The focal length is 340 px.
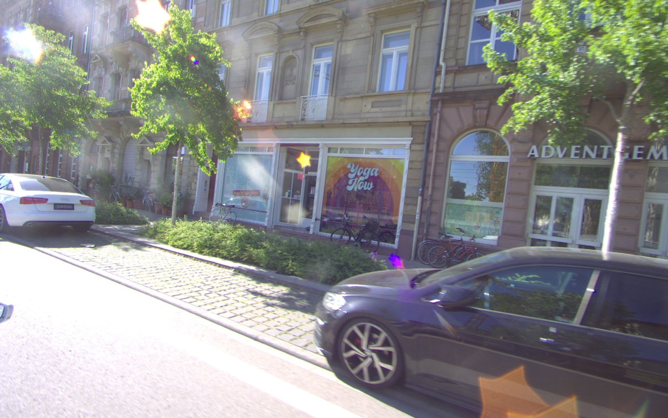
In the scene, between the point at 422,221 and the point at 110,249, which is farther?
the point at 422,221

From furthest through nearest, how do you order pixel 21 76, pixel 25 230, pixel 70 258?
pixel 21 76 → pixel 25 230 → pixel 70 258

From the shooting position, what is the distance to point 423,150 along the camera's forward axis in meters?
10.9

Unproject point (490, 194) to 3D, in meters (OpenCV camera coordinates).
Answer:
(7.22, -1.07, 16.03)

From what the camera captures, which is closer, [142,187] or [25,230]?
[25,230]

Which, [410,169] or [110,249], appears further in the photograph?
[410,169]

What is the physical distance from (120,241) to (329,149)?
7.53m

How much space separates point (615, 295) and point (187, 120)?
9.23 m

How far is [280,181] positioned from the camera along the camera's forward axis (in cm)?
1450

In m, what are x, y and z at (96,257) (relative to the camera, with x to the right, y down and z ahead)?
(-4.80, 0.76, 6.90)

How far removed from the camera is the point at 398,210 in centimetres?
1158

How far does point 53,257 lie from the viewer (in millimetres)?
6711

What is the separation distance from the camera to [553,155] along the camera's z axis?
8823mm

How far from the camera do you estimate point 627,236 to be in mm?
8154

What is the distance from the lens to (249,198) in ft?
50.2

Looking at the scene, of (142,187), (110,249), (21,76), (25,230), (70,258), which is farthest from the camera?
(142,187)

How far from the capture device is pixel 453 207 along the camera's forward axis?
10.7 metres

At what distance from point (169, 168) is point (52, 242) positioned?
11762 millimetres

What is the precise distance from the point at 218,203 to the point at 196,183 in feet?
5.86

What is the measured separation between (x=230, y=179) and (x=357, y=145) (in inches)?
269

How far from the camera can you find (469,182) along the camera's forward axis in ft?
47.9

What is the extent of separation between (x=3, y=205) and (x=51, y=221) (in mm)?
1108

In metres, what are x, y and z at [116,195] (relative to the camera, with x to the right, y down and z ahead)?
(-12.54, -1.28, 19.62)
